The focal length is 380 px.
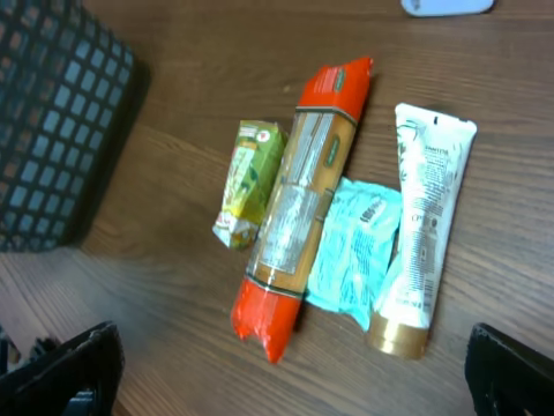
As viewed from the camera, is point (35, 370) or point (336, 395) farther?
point (336, 395)

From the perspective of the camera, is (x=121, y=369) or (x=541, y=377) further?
(x=121, y=369)

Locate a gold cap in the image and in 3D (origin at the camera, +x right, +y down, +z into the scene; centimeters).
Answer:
[398,338], at (9.5, 10.0, 28.6)

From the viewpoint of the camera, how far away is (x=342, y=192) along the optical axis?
368mm

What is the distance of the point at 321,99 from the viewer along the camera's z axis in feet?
1.22

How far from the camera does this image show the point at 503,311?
289 mm

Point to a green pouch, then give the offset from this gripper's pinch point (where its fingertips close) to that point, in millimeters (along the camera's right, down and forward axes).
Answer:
(251, 183), offset (-31, -61, 309)

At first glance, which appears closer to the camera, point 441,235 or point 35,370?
point 35,370

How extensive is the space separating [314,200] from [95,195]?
0.41 meters

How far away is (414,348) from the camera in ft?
0.94

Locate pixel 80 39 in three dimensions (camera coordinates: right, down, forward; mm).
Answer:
(-263, -225, 507)

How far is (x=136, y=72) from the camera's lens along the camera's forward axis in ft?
1.96

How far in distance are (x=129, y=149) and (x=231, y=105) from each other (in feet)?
0.67

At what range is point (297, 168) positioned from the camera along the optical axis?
1.212 ft

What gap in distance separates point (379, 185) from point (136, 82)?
43.7cm

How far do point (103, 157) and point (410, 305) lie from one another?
0.51 meters

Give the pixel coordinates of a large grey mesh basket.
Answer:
(20, 128)

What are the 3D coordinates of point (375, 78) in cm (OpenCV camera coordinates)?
(10.8, -14.1, 40.2)

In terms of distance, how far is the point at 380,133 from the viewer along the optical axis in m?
0.38

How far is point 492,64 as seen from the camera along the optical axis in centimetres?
33.9

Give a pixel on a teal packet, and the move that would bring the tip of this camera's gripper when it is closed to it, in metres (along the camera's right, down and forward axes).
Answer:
(353, 247), offset (0.066, 0.001, 0.241)
